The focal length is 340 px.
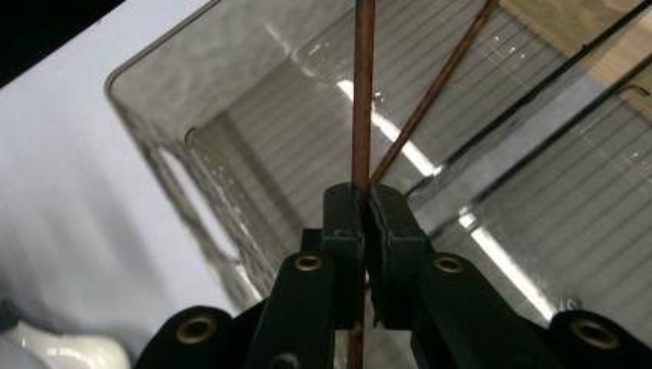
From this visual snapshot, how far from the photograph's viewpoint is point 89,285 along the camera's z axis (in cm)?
24.0

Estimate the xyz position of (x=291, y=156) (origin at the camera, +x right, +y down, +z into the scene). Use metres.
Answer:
(-0.024, -0.020, 0.236)

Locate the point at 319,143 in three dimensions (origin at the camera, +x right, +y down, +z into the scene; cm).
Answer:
(-0.5, -2.9, 23.4)

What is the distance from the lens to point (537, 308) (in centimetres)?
18.7

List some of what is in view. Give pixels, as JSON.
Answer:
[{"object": "brown chopstick", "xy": [363, 93]}]

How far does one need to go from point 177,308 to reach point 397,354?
0.477 ft

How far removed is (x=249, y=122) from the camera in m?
0.249

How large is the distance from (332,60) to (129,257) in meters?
0.206

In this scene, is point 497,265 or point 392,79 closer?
point 497,265

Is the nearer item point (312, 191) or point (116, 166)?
point (312, 191)

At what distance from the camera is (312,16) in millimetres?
240

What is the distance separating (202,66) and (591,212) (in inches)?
10.01

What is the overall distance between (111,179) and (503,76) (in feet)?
0.975

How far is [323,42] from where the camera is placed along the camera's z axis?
0.834 ft

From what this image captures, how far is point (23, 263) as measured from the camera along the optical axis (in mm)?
253

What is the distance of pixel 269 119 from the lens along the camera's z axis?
9.71 inches

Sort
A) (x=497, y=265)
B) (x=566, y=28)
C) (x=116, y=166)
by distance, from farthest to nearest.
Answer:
1. (x=116, y=166)
2. (x=566, y=28)
3. (x=497, y=265)

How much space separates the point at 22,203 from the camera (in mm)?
268
